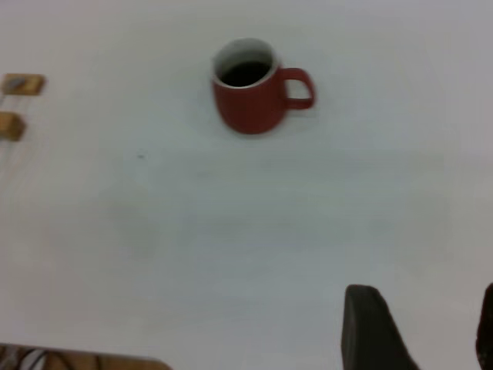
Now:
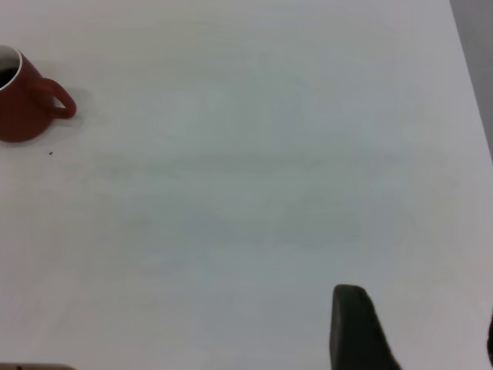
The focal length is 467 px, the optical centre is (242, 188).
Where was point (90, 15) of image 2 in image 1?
[180, 29]
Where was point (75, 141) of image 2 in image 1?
[166, 150]
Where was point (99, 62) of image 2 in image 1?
[189, 75]
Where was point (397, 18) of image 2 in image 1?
[491, 26]
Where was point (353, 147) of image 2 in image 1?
[445, 160]
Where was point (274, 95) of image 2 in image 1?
[360, 106]
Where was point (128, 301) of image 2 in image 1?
[215, 306]
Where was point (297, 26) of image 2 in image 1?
[385, 35]
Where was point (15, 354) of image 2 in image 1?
[111, 351]
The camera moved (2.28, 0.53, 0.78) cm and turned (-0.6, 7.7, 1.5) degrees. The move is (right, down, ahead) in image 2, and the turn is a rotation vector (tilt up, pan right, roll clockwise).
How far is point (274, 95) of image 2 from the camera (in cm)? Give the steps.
Same point in image 1: (360, 106)
Lens distortion: small
Without the rotation = (360, 106) rotated by (0.6, -7.7, -1.5) degrees = (293, 101)
Shift in x = 293 - 274 = 19 px
Pixels from centre = 293 - 242 = 51 px
Depth = (focal length * move right - pixels from centre * move ahead) / shift = (467 * 2.28 - 51 * 0.78) / 19 = (1064.76 - 39.78) / 19 = 1024.98 / 19 = 53.9 cm
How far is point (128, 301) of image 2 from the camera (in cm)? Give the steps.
Same point in image 1: (215, 306)
Lens distortion: small
Without the rotation = (215, 306) rotated by (0.6, -7.7, -1.5) degrees = (154, 304)
Shift in x = 154 - 128 = 26 px
Pixels from centre = 154 - 242 = -88 px
Depth = (focal length * move right - pixels from centre * move ahead) / shift = (467 * 2.28 - (-88) * 0.78) / 26 = (1064.76 - (-68.64)) / 26 = 1133.4 / 26 = 43.6 cm
